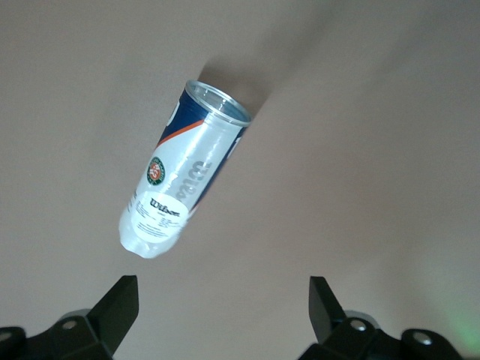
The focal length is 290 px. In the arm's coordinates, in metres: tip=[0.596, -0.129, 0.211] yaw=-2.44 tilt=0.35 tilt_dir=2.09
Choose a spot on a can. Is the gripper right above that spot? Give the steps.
Can: at (207, 123)
Where the gripper would land: (244, 160)
Gap right in the picture ≈ -0.029 m
Gap up in the picture ≈ 0.064 m
Picture right, in the arm's axes = (cos(yaw), sin(yaw)) = (cos(-2.44), sin(-2.44)) = (-0.764, -0.645)
Picture up, in the arm's axes = (-sin(yaw), cos(yaw)) = (0.645, -0.764)
Move = gap right × picture right + gap up × picture up = -0.029 × (-0.764, -0.645) + 0.064 × (0.645, -0.764) = (0.063, -0.030) m
Target = tip + move = (0.596, -0.129) + (0.063, -0.030) = (0.659, -0.159) m
Distance to move = √(0.063² + (-0.030)²) = 0.070 m
Lined up (within 0.02 m)? 0.070 ≥ 0.02, so no
